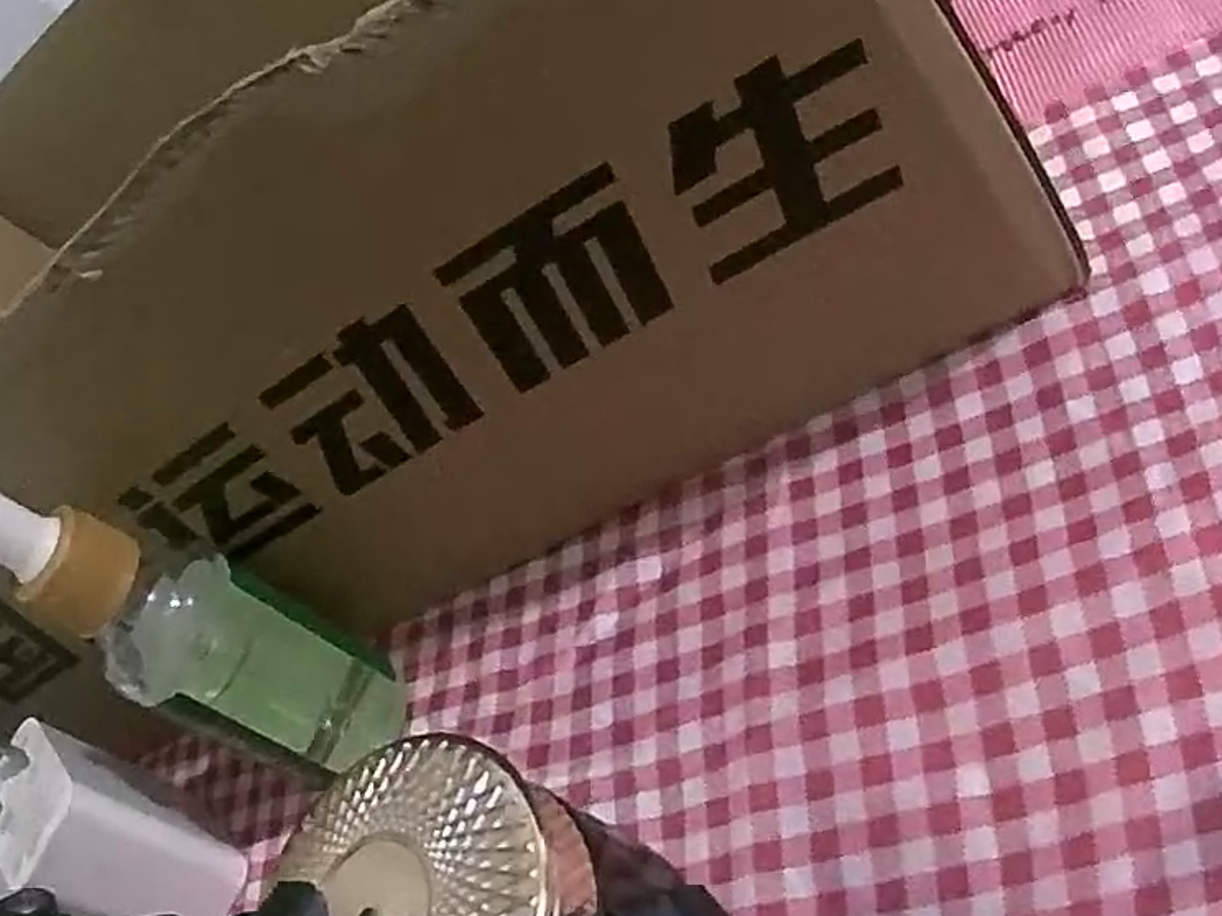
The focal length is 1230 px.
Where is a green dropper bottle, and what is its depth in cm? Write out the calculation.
Position in the image: (186, 635)
Edges: (140, 702), (202, 550)
Apparent size = √((202 − 140)² + (702 − 550)²) = 164 px
Actual size ≈ 3.1 cm
Distance = focal length × actual size / apparent size = 1230 × 3.1 / 164 = 23.2 cm
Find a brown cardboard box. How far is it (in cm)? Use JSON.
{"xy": [533, 130], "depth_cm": 16.0}
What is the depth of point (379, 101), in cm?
15.5
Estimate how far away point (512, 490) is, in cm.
22.7
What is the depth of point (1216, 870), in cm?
13.1
